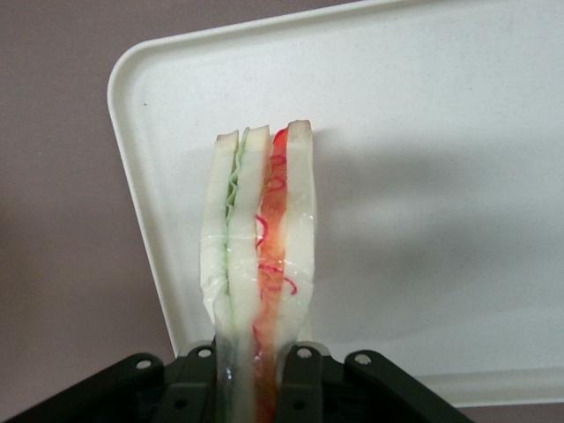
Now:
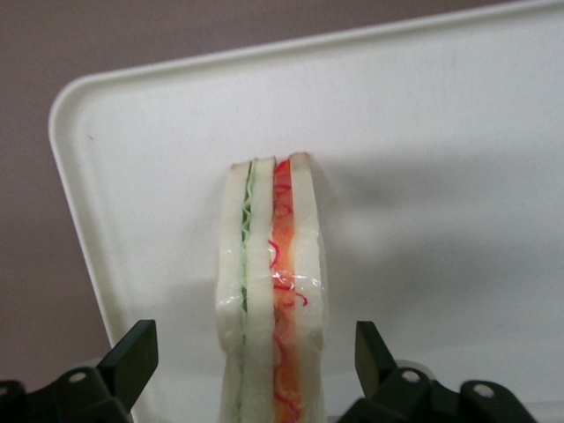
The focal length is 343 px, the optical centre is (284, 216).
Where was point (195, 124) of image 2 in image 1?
[248, 89]
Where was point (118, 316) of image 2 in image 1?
[168, 280]
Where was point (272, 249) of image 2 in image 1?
moved
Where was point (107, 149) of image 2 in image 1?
[160, 115]
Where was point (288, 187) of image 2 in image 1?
moved
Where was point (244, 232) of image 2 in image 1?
moved
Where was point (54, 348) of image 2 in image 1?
[106, 311]
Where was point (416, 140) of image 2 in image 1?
[467, 103]
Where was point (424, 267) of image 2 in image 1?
[469, 231]
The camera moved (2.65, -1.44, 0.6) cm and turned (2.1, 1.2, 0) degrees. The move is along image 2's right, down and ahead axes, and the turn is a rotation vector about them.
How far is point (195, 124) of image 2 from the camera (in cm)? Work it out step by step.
In image 1: (248, 89)
Lens distortion: small
Corrected for the turn = (248, 89) rotated by (-2.1, -1.2, 0) degrees = (241, 103)
Disparity in x = 241 - 195 = 46 px
Pixels from centre = 241 - 284 = -43 px
Depth = (focal length × move right - pixels from centre × move ahead) / disparity = (343 × 2.65 - (-43) × 0.6) / 46 = (908.95 - (-25.8)) / 46 = 934.75 / 46 = 20.3 cm
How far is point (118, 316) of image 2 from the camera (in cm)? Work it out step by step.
In image 1: (168, 280)
Lens distortion: small
Corrected for the turn = (168, 280) rotated by (-2.1, -1.2, 0) degrees = (159, 294)
Disparity in x = 159 - 118 = 41 px
Pixels from centre = 159 - 284 = -125 px
Depth = (focal length × move right - pixels from centre × move ahead) / disparity = (343 × 2.65 - (-125) × 0.6) / 41 = (908.95 - (-75)) / 41 = 983.95 / 41 = 24.0 cm
